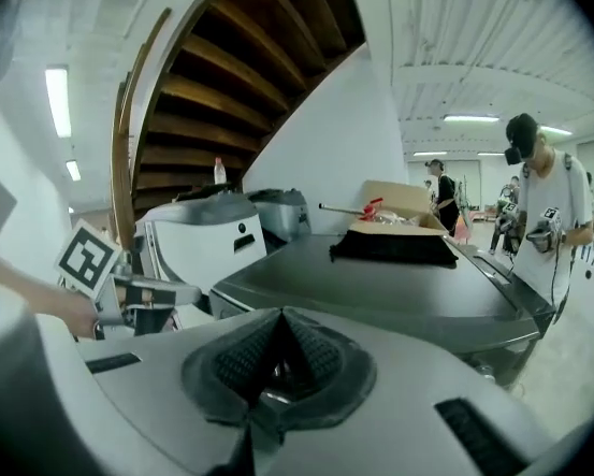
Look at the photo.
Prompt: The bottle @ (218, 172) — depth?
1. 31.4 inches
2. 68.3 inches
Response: 1

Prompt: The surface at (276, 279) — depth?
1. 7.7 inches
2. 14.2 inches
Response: 2

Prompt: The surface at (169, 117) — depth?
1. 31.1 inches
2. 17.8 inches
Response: 1

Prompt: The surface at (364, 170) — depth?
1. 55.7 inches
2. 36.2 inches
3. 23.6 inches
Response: 1

